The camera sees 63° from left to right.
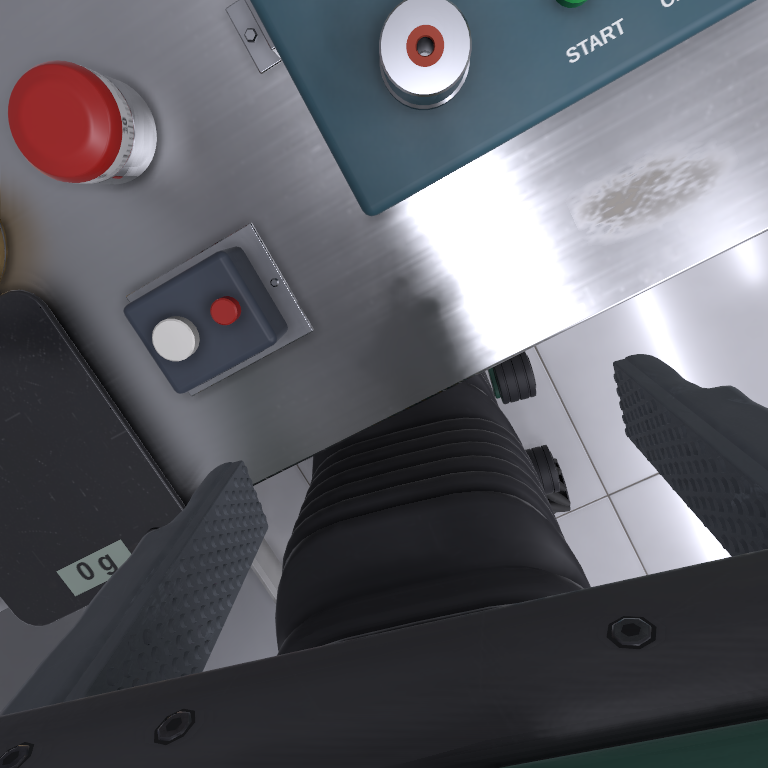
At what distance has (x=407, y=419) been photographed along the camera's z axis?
77.3cm

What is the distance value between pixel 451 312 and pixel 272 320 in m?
0.117

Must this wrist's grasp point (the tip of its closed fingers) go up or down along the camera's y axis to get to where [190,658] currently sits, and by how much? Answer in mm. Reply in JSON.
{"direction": "down", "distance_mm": 38}

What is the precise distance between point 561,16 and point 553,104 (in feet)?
0.133

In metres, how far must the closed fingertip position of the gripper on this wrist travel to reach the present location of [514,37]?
0.241

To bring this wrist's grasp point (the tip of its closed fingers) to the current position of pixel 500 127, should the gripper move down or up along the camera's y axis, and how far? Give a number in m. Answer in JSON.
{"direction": "up", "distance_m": 0.155}

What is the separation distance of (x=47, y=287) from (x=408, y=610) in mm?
383

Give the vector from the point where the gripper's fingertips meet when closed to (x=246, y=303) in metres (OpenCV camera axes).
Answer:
(-0.096, -0.067, 0.185)

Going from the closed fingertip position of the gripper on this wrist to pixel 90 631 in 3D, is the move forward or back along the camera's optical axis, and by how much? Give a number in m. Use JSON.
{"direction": "back", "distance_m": 0.068}

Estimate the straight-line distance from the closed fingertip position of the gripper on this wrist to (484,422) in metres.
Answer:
0.560

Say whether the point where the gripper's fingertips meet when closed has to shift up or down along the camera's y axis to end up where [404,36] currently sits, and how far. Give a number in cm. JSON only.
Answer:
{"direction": "up", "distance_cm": 17.9}

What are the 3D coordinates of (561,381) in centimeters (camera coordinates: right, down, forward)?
(38.8, -0.5, 135.6)

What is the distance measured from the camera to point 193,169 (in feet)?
1.288

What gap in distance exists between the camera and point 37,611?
0.475 metres

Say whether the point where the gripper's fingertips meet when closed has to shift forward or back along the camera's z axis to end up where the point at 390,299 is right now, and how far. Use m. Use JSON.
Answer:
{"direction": "forward", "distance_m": 0.226}

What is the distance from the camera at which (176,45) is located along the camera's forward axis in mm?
372

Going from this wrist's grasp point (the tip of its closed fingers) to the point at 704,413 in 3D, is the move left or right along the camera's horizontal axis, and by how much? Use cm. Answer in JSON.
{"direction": "right", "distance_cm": 5.1}

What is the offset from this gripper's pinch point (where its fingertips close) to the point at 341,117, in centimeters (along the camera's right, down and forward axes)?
(-3.7, -16.1, 14.7)

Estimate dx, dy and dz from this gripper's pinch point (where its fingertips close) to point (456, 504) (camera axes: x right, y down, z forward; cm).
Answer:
(5.3, 9.1, 38.5)

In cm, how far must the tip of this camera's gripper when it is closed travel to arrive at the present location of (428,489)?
41.4
